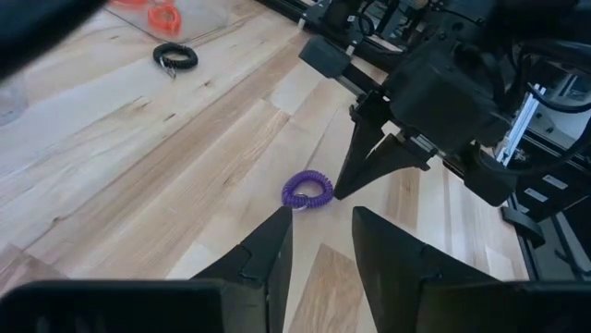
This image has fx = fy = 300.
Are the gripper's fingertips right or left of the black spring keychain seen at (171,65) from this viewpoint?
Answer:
right
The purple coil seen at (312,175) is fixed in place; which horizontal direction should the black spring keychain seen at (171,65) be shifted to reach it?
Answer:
right
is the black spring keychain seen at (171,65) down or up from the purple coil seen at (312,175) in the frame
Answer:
up
